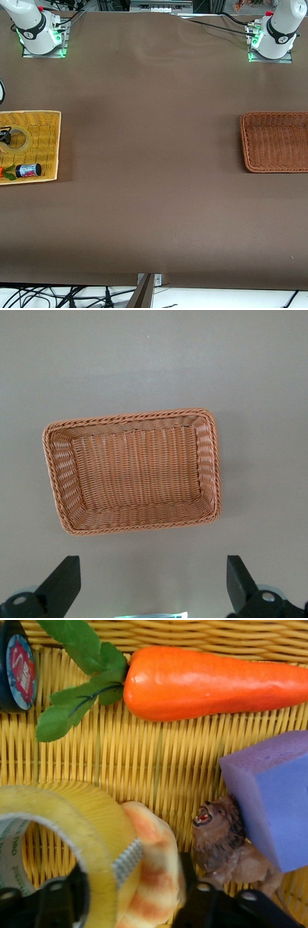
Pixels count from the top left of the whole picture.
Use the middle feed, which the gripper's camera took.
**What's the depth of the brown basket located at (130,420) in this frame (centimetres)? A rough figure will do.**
49 centimetres

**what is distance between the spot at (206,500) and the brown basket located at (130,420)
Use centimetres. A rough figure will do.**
24 centimetres

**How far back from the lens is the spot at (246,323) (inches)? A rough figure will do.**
20 inches

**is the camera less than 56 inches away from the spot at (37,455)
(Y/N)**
Y

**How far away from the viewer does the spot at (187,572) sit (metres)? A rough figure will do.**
0.62 metres

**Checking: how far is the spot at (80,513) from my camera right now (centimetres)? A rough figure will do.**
57 centimetres

